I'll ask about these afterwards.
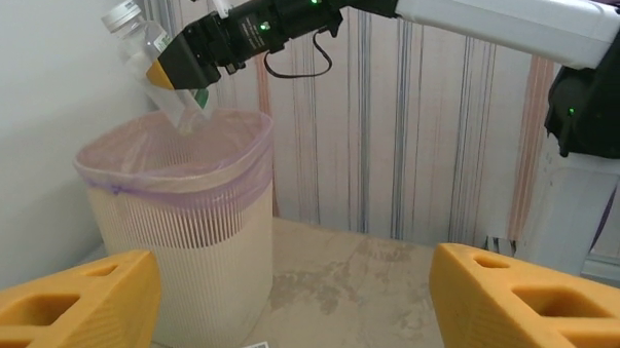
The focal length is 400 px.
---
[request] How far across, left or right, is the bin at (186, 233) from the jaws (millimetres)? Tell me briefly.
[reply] Should be 128mm left.
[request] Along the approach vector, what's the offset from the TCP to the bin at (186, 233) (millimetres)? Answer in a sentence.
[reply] I'd say 306mm.
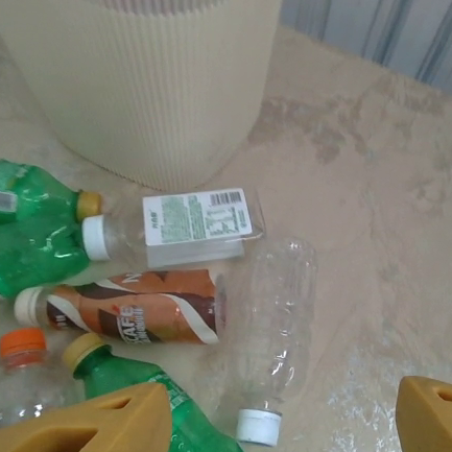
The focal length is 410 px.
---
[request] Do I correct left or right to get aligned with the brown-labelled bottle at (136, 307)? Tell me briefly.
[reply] Left, no doubt.
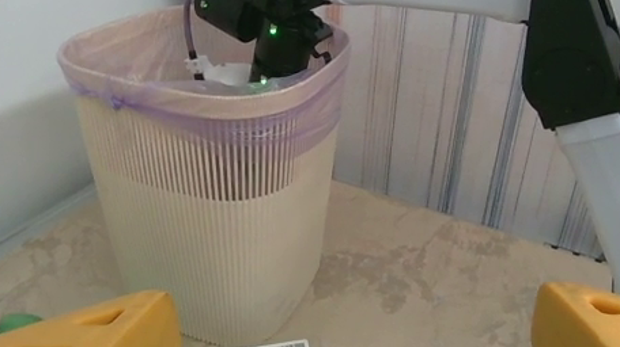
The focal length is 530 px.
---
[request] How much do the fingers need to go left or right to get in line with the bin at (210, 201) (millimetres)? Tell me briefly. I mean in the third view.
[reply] About 121mm left, I think.
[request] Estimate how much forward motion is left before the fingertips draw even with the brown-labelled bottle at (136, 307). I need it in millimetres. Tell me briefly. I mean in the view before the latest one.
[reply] 183mm forward.
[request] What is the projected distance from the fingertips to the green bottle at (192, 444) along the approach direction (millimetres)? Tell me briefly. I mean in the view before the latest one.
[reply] Approx. 115mm.
